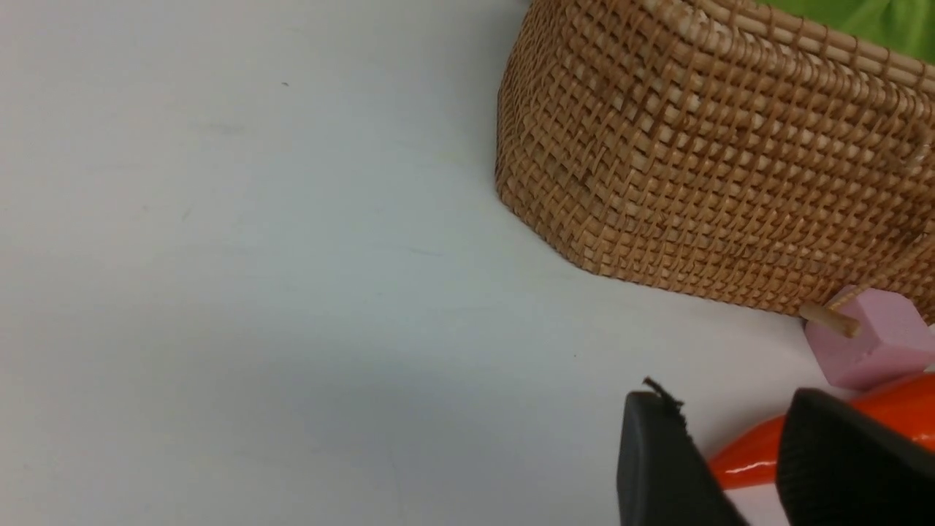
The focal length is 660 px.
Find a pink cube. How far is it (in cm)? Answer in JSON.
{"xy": [865, 360], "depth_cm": 29.3}
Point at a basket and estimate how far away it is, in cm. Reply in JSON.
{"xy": [716, 159], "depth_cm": 26.4}
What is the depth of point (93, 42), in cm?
32.2
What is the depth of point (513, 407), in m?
0.246
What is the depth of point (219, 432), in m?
0.206
